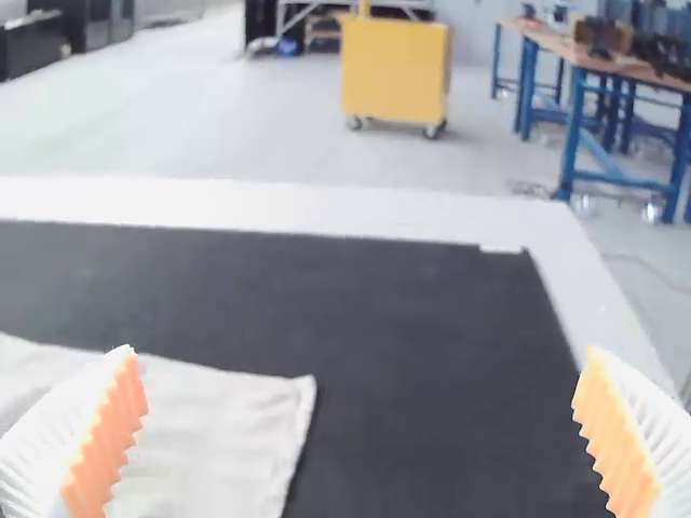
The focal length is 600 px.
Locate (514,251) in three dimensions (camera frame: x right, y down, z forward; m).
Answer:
(0.240, -0.030, 0.863)

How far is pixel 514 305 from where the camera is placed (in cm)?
73.3

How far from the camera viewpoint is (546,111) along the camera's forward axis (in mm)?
3784

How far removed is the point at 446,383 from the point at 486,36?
5.816 meters

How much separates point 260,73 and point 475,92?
192.5cm

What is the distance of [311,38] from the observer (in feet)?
20.062

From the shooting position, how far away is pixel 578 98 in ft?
8.264

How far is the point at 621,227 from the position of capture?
8.744ft

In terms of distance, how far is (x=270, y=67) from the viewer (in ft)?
17.623

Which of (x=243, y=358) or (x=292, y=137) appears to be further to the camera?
(x=292, y=137)

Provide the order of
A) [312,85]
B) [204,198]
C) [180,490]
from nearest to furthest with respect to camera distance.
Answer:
[180,490], [204,198], [312,85]

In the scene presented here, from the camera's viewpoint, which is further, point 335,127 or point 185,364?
point 335,127

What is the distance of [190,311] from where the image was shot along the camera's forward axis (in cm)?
69.8

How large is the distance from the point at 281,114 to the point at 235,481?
12.024 feet

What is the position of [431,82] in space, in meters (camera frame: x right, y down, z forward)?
(0.474, -1.160, 3.461)

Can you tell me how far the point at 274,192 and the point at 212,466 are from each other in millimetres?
630

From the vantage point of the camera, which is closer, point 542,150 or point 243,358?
point 243,358

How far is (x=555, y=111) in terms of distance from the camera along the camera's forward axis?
378.4cm

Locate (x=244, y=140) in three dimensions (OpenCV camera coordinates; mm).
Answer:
(-640, -770, 3381)

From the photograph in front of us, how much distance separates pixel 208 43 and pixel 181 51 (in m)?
0.546

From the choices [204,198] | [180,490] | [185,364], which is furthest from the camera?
[204,198]

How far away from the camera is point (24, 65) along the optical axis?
5.368 m

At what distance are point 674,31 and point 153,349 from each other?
3211 mm
